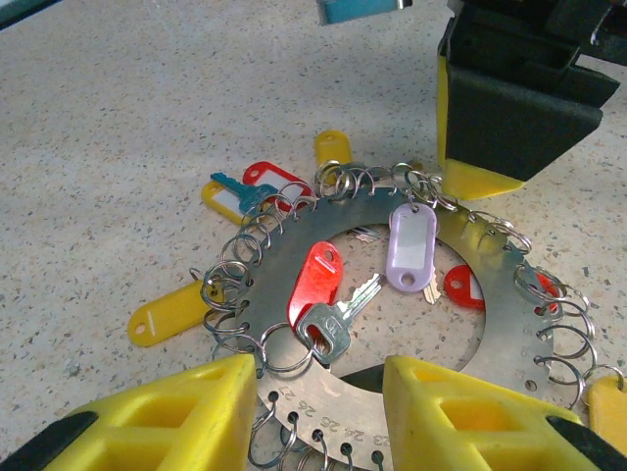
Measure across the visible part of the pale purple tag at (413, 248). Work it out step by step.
True size: about 2.2 cm
Endpoints: (388, 247), (434, 249)
Size in the image = sqrt((434 - 388)^2 + (249 - 247)^2) = 46 px
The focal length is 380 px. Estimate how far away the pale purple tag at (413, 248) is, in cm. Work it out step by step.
Depth = focal length * true size / size in the image = 380 * 2.2 / 46 = 18.2 cm
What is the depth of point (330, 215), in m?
0.206
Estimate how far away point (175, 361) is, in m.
0.175
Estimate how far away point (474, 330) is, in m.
0.168
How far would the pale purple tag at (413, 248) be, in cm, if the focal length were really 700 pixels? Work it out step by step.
Depth = focal length * true size / size in the image = 700 * 2.2 / 46 = 33.5 cm
